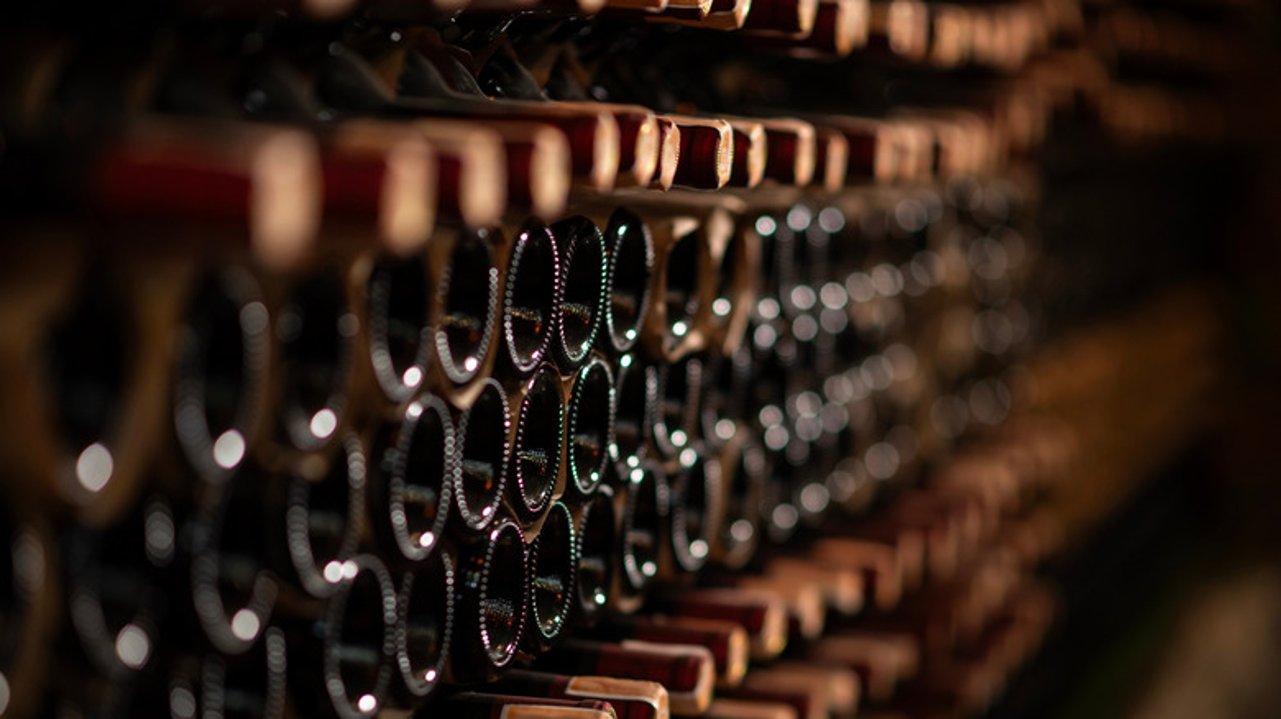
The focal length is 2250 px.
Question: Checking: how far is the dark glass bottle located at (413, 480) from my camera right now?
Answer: Looks like 97.8cm.

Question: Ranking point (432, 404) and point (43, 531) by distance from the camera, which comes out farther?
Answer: Point (432, 404), it's more distant.

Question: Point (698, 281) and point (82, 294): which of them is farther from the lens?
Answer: That's point (698, 281).

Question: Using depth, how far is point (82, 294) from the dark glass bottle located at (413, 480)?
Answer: 26.0cm

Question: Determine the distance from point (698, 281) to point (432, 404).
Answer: It comes to 32.3cm.

